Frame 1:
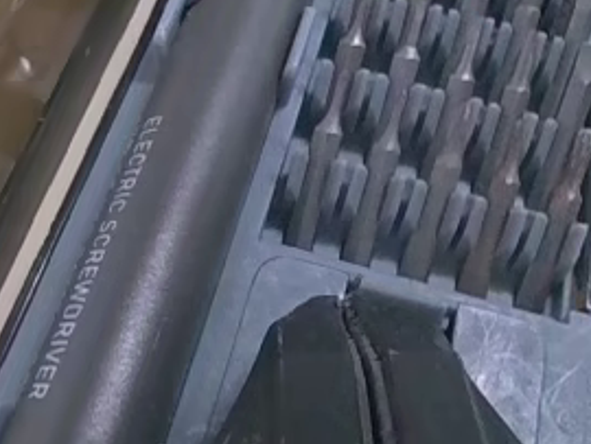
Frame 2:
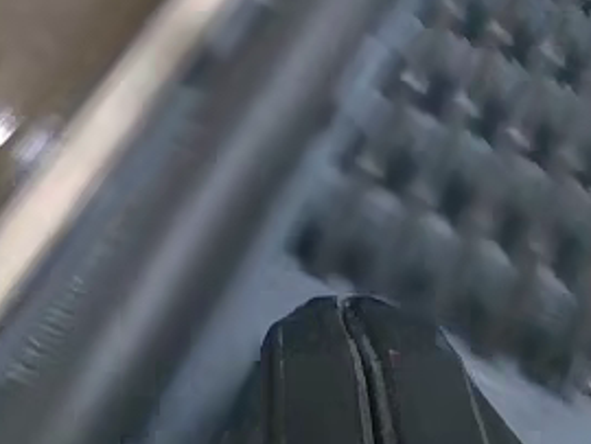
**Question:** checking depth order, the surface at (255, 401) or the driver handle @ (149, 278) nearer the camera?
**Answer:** the surface at (255, 401)

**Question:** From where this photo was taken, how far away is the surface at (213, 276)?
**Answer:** 10.5 cm

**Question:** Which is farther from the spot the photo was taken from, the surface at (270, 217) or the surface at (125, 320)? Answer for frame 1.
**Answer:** the surface at (270, 217)

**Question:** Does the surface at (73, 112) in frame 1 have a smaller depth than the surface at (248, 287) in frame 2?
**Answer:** nope

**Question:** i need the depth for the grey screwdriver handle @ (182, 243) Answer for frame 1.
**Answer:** 10.2 cm

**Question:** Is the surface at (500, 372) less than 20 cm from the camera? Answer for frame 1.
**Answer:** yep

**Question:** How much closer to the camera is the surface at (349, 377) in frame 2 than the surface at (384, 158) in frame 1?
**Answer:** 4.3 cm

